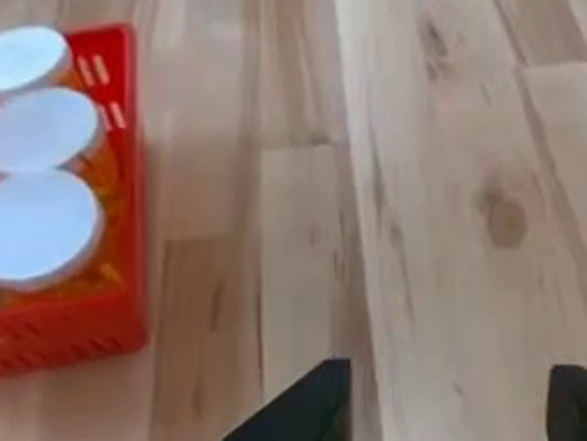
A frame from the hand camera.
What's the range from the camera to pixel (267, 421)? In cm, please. 8.4 cm
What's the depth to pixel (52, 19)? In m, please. 0.467 m
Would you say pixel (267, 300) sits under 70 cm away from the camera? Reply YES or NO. YES
